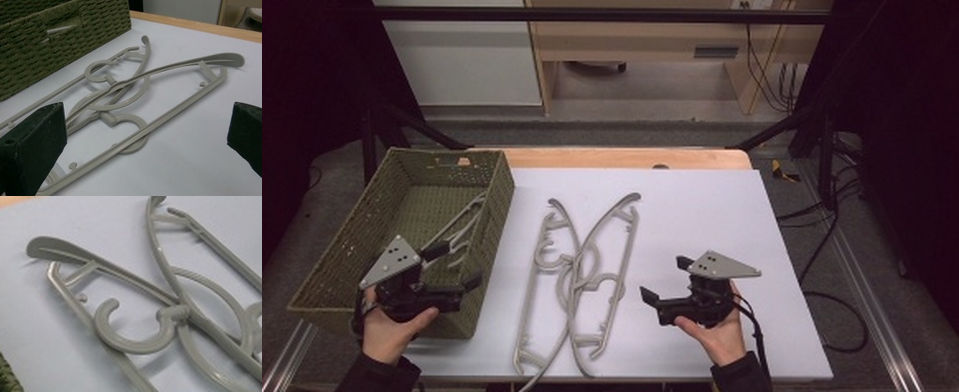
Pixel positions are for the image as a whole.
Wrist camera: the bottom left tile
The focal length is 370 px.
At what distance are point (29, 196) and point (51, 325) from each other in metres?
0.269

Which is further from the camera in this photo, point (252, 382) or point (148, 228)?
point (148, 228)

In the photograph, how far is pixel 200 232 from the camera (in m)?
0.438

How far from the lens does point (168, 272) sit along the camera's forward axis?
360 mm

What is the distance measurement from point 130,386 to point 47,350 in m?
0.072

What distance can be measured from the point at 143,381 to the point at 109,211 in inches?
10.61

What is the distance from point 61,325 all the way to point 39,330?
1.9 cm

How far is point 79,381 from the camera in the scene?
0.901 feet

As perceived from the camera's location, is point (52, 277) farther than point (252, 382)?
Yes

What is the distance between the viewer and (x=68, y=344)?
30.0 centimetres

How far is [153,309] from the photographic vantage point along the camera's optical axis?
0.344m

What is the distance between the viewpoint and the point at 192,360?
29.4 cm

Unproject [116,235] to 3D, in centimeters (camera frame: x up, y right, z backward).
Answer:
(6.9, -1.8, -43.0)

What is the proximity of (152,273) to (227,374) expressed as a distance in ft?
0.433

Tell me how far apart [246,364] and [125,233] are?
213 mm

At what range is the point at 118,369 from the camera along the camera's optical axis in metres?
0.287

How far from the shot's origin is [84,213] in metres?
0.463

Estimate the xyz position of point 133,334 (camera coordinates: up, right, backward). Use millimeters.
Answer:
(-35, 1, -317)

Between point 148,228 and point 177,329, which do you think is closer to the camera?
point 177,329

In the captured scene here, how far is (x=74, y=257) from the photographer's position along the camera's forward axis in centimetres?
37.2

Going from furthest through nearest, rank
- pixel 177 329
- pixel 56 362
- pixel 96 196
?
pixel 96 196 > pixel 177 329 > pixel 56 362

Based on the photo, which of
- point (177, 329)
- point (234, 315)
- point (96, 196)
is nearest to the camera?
point (177, 329)

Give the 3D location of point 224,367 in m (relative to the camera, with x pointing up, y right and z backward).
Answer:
(-0.059, 0.073, -0.302)
